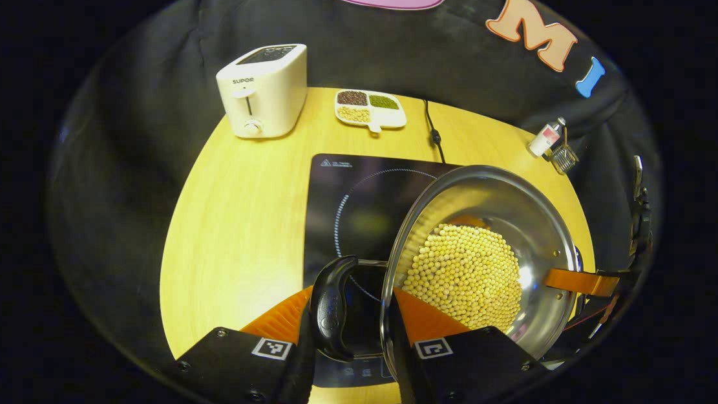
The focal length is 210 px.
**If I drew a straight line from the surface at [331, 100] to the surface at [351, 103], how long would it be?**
around 57 mm

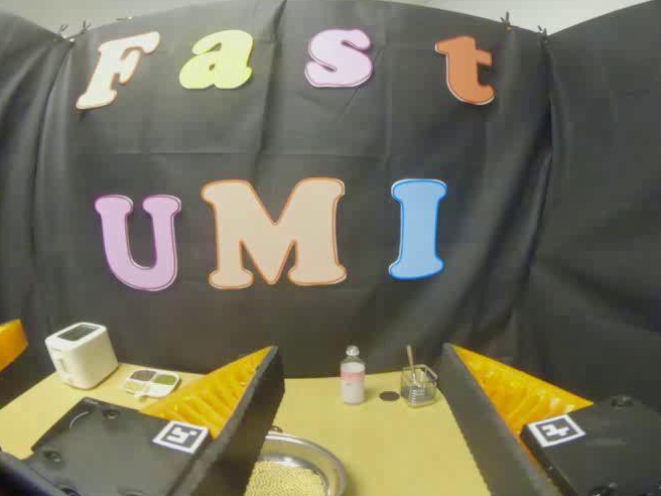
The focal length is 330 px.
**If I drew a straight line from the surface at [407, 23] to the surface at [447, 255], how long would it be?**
around 940 mm

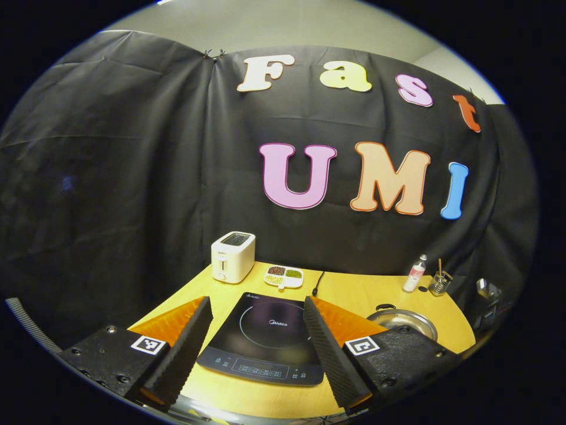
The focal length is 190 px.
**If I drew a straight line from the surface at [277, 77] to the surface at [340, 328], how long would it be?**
around 1002 mm

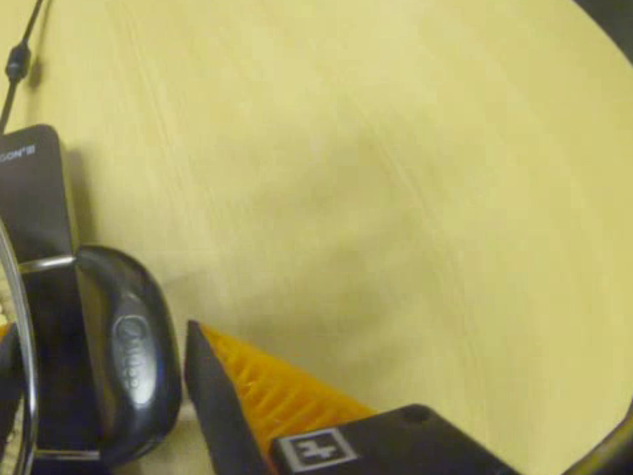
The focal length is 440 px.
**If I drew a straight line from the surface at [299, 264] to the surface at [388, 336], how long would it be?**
around 76 mm

